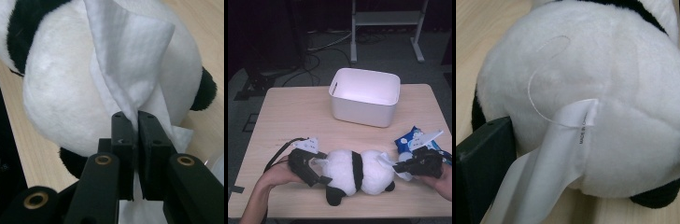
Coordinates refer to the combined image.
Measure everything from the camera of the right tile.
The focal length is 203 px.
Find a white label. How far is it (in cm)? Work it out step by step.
Pixel: (564, 140)
Opposite edges: (530, 151), (568, 184)
Size in pixels = √((568 − 530)² + (184 − 151)²) = 50 px
Actual size ≈ 1.9 cm
Depth = focal length × actual size ÷ size in pixels = 203 × 1.9 ÷ 50 = 7.7 cm
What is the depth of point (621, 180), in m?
0.082
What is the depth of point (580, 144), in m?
0.076
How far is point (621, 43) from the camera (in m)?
0.082
